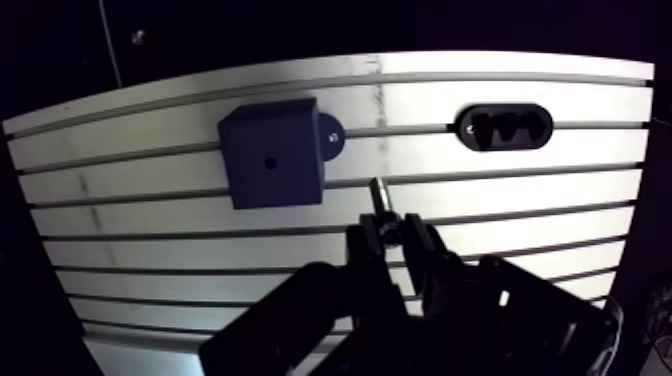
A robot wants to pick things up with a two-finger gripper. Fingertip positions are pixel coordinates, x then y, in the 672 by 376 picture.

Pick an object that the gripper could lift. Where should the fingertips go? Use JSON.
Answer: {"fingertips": [[503, 158], [510, 99]]}

